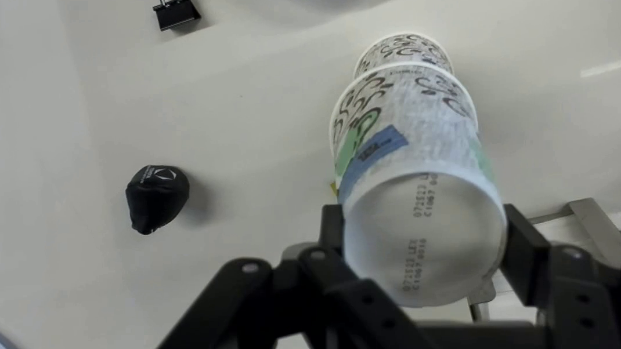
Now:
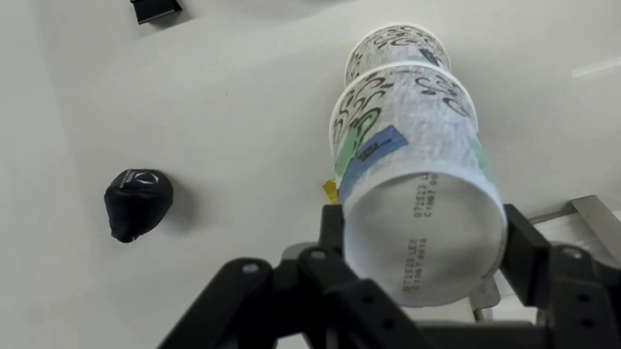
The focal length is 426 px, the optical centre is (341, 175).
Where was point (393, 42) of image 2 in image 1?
[399, 51]
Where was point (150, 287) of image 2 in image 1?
[166, 277]
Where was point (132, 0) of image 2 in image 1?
[155, 8]
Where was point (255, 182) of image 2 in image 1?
[266, 180]
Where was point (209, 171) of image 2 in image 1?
[223, 169]
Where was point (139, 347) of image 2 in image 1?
[155, 333]
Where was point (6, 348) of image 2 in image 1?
[30, 330]
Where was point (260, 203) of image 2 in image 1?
[271, 199]
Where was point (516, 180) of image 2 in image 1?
[516, 182]
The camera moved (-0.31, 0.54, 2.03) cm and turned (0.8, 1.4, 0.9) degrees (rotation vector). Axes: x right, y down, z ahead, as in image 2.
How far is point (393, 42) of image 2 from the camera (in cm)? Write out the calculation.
Same point in image 1: (399, 51)
Lens distortion: small
Without the rotation = (399, 51) rotated by (-0.8, -1.4, -0.9) degrees = (386, 57)
Disparity in y = 57 - 42 = 15 px
Pixels from centre = 57 - 175 = -118 px
Depth = (focal length * move down - pixels from centre * move ahead) / disparity = (426 * 0.54 - (-118) * 2.03) / 15 = (230.04 - (-239.54)) / 15 = 469.58 / 15 = 31.3 cm
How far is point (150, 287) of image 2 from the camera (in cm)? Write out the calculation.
Same point in image 1: (166, 277)
Lens distortion: small
Without the rotation = (166, 277) rotated by (-0.8, -1.4, -0.9) degrees = (155, 287)
Disparity in x = 155 - 150 = 5 px, too small to triangulate
Depth by eye ≈ 49.1 cm
